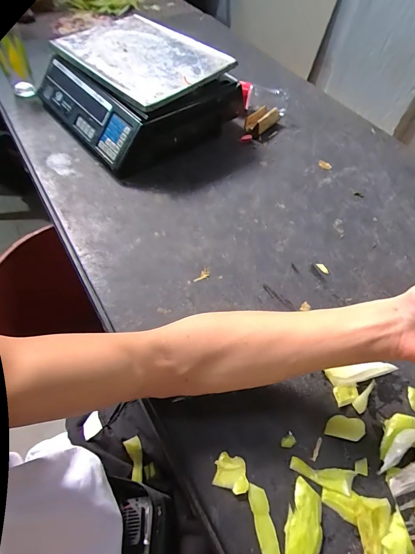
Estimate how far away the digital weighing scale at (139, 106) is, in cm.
65.4
